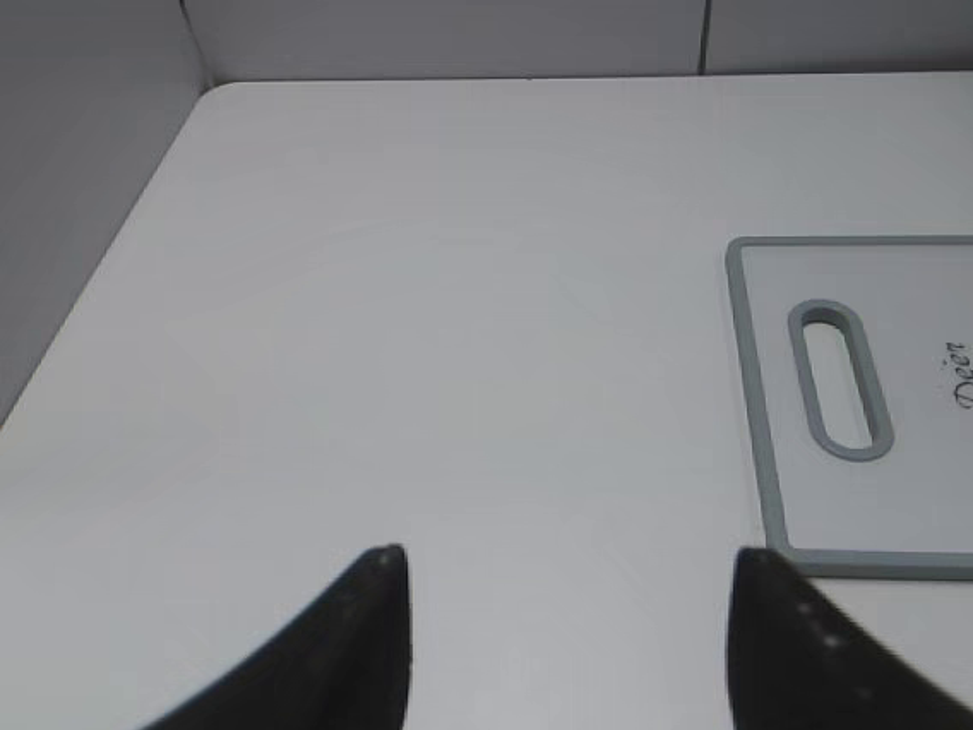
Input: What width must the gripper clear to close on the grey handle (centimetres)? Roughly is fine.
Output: I'd estimate 4 cm.
